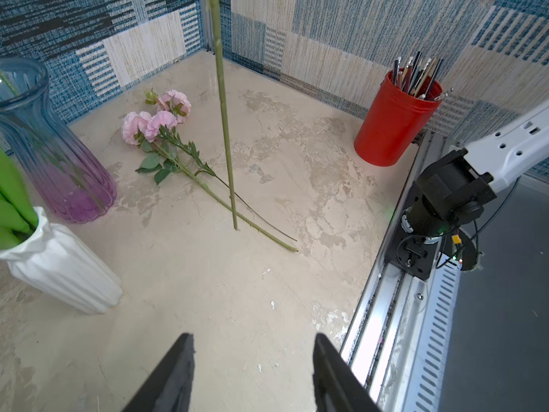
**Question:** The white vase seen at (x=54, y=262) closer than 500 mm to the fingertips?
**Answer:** yes

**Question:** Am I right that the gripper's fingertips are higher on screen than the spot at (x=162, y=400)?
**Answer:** yes

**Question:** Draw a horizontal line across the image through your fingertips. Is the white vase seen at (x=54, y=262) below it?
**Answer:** no

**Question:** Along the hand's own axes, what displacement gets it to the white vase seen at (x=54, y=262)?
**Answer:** 198 mm left / 64 mm down / 128 mm forward

